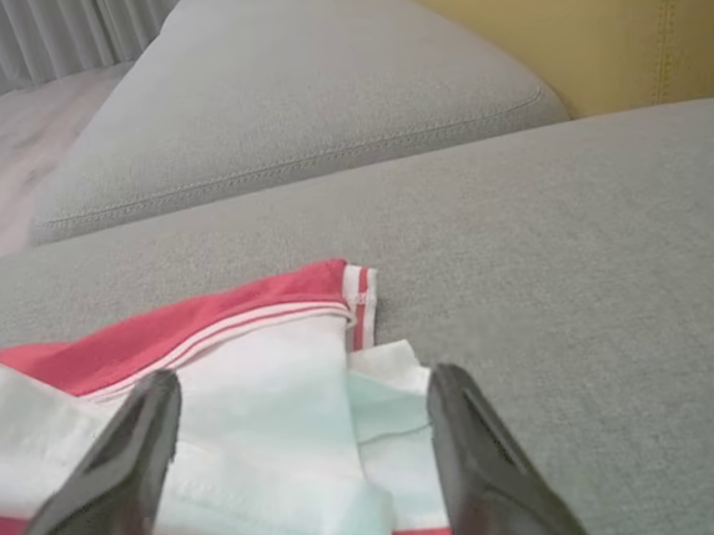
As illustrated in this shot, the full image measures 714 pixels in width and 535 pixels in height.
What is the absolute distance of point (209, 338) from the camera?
0.211 metres

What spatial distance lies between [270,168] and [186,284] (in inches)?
11.59

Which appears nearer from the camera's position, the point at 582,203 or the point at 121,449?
the point at 121,449

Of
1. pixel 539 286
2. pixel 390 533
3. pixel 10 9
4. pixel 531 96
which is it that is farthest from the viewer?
pixel 10 9

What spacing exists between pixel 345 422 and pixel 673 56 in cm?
48.2

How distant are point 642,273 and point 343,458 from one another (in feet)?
0.480

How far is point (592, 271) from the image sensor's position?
0.838ft

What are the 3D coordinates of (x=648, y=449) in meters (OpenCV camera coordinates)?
(0.083, 0.052, 0.179)

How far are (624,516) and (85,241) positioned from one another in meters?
0.342

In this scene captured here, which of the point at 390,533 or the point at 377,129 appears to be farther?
the point at 377,129

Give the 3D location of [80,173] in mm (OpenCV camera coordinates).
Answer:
(-281, -96, 615)

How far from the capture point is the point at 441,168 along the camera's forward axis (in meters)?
0.386

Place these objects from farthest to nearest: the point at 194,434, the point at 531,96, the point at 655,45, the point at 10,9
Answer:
1. the point at 10,9
2. the point at 531,96
3. the point at 655,45
4. the point at 194,434

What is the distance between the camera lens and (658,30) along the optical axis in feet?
1.738

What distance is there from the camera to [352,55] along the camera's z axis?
741 mm

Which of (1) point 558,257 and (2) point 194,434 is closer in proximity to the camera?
(2) point 194,434

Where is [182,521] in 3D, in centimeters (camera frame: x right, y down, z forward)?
(-4.5, 6.6, 15.1)

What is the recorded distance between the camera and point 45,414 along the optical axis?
0.170 m

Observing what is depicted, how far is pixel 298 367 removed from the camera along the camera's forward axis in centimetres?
19.2

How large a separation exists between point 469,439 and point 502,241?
0.207 metres

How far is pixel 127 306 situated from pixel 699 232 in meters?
0.254

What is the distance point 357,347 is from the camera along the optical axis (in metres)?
0.218

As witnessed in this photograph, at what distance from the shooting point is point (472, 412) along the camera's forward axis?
94 mm
